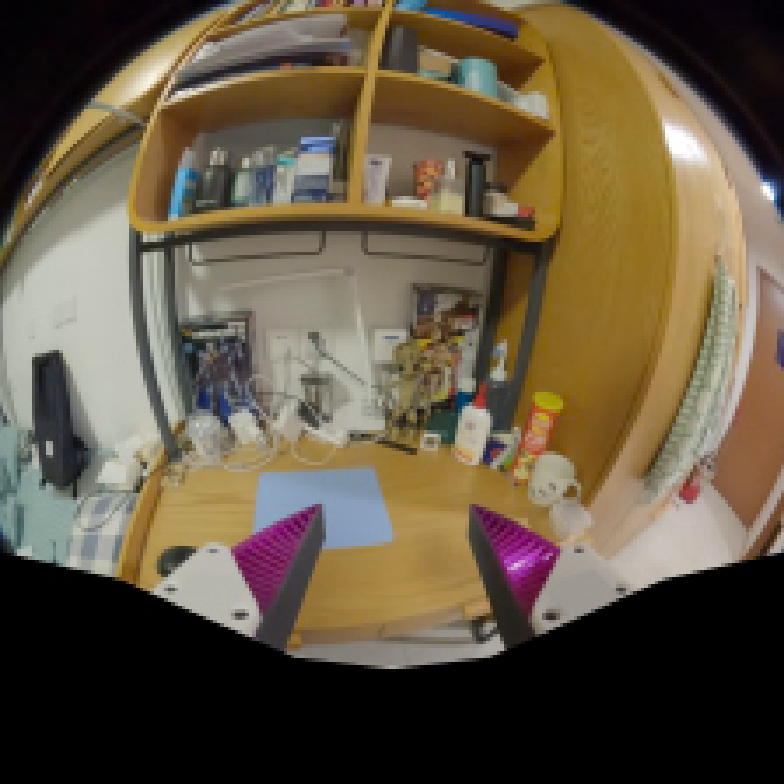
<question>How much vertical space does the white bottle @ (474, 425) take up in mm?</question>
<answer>179</answer>
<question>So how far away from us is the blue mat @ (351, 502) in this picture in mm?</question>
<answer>596</answer>
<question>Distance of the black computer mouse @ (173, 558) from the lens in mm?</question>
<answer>367</answer>
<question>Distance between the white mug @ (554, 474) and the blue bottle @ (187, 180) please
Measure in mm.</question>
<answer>951</answer>
